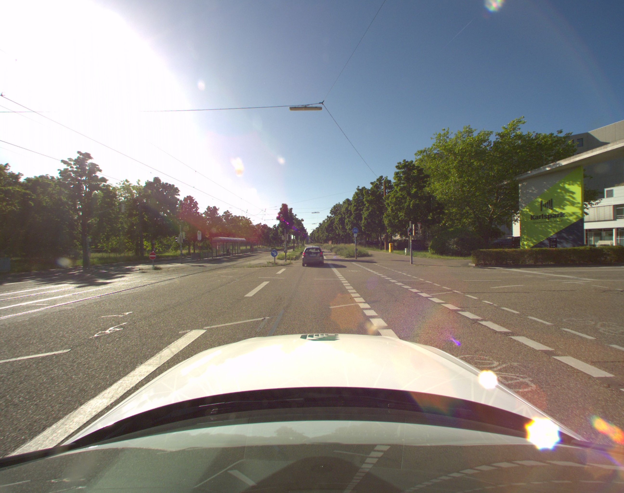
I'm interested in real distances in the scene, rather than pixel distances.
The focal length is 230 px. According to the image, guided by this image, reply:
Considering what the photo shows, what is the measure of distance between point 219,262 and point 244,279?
15.4 meters

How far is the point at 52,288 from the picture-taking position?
10291 mm

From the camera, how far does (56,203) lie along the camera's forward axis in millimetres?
25252

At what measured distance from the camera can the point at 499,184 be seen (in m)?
27.3

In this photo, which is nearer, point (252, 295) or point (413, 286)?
point (252, 295)

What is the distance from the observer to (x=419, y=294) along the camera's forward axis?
7142mm

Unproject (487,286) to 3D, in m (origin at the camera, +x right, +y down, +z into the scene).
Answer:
(6.06, 1.44, 8.26)

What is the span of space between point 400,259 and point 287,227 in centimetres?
1436

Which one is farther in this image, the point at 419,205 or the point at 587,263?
the point at 419,205

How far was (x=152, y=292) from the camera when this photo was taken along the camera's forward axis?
839cm

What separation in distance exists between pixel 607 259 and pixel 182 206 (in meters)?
61.1

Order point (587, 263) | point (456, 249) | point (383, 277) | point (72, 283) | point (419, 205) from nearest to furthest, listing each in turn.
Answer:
point (383, 277) < point (72, 283) < point (587, 263) < point (456, 249) < point (419, 205)

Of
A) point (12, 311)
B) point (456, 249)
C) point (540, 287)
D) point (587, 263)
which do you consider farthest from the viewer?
point (456, 249)

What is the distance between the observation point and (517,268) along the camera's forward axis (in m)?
13.8

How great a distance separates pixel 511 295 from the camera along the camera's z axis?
6773 millimetres

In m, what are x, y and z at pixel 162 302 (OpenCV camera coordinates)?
(-4.49, 1.65, 6.82)

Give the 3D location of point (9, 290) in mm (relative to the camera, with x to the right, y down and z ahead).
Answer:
(-12915, 1887, 9834)

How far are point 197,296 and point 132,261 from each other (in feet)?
110

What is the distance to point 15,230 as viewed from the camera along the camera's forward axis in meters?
25.2

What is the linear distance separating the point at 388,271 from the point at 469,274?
392 cm

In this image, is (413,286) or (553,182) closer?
(413,286)

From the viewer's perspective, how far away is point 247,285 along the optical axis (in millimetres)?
9370

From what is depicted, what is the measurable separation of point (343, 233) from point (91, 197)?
181 feet
